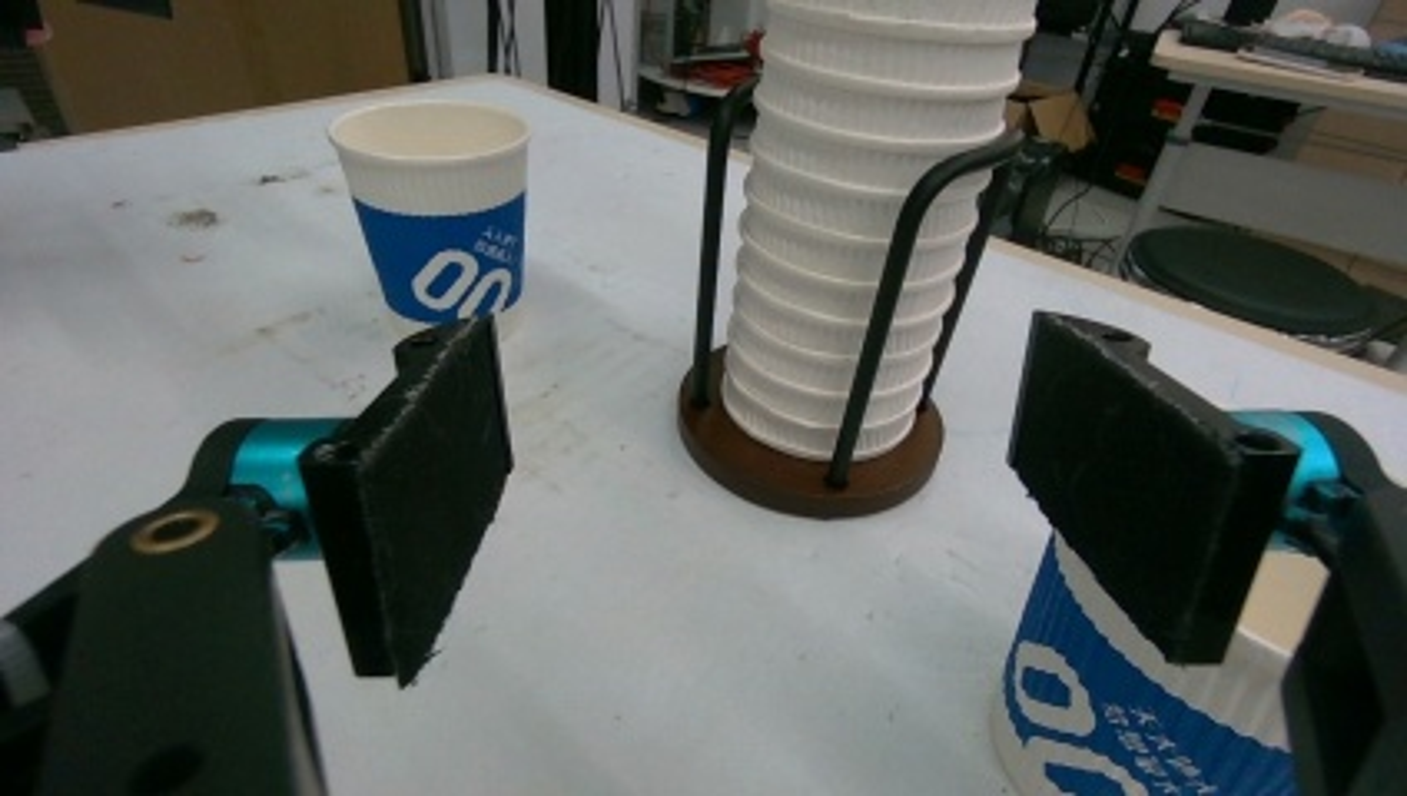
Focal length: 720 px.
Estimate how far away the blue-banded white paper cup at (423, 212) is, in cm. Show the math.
Real size ≈ 6.2 cm
Edges: (360, 212), (522, 212)
Apparent size = 522 − 360 = 162 px
Depth = focal length × real size / apparent size = 720 × 6.2 / 162 = 27.6 cm
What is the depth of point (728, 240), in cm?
44.4
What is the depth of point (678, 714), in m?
0.195
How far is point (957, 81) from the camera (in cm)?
18.8
